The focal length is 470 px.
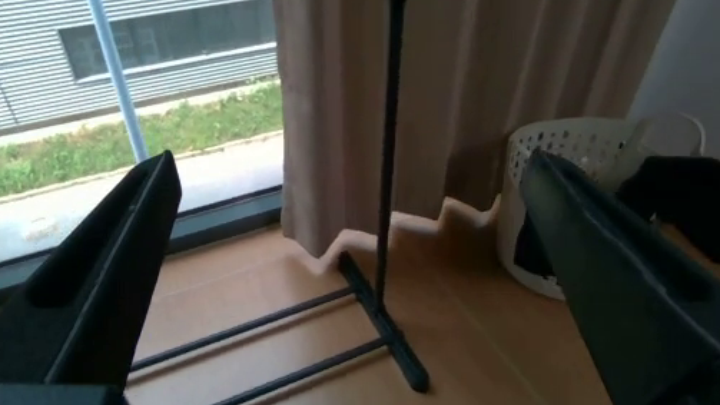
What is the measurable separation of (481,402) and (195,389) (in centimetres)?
53.4

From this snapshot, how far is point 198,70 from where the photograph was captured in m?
1.184

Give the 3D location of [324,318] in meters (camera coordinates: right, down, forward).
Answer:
(-0.079, 0.249, 1.017)

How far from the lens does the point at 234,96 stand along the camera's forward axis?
1255 mm

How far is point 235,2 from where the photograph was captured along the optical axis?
1.121m

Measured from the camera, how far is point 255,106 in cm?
130.1

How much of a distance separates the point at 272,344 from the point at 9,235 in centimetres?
77.1

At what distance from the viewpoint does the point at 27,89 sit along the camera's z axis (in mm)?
1010

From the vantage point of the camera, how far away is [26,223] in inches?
45.03

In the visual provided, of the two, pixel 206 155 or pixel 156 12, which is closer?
pixel 156 12

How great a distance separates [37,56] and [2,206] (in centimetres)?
41.1

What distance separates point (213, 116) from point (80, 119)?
33.6cm

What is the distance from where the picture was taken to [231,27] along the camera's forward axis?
1.162m

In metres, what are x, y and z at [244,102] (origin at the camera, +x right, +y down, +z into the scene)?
(-0.325, -0.281, 1.276)

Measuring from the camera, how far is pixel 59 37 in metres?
0.981

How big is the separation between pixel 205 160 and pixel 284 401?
2.463ft

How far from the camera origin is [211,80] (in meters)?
1.207

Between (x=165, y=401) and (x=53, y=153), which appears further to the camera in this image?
(x=53, y=153)

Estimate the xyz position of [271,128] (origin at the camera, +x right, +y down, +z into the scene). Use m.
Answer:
(-0.261, -0.219, 1.348)

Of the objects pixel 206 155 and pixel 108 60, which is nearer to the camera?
pixel 108 60

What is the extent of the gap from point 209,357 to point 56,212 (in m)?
0.617
